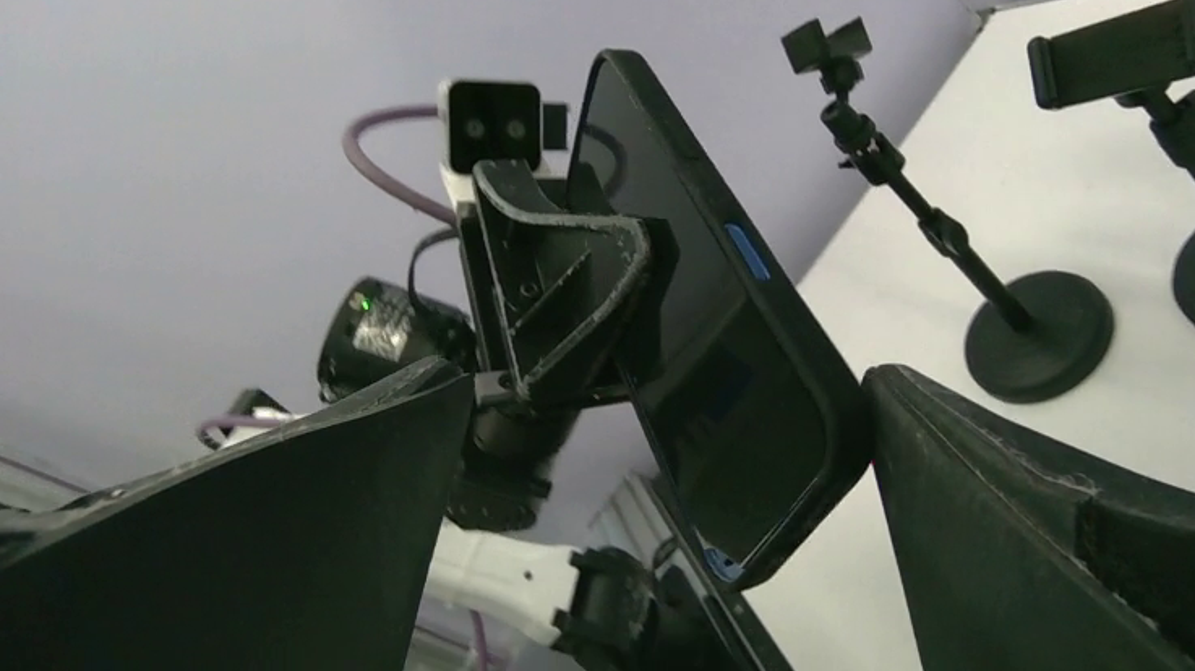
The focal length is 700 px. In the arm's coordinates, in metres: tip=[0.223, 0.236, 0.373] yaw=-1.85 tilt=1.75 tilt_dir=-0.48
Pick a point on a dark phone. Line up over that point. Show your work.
Dark phone: at (735, 373)
Spot straight below the gripper: (736, 416)
Offset right in the picture: about 0.005 m
Offset up in the picture: about 0.007 m
Picture right, in the arm's axes = (cos(yaw), sin(yaw)) = (cos(-1.85), sin(-1.85)) = (-0.276, -0.961)
Picture up, in the arm's axes = (-sin(yaw), cos(yaw)) = (0.961, -0.276)
Move = offset right * picture right + offset up * picture up = 0.005 * (-0.276, -0.961) + 0.007 * (0.961, -0.276) = (0.005, -0.007) m
Goal = tip + move = (0.223, 0.236) + (0.005, -0.007) = (0.228, 0.229) m
Length of the move = sqrt(0.005^2 + (-0.007)^2) = 0.009 m
Already lined up (within 0.02 m)? 0.009 < 0.02, so yes
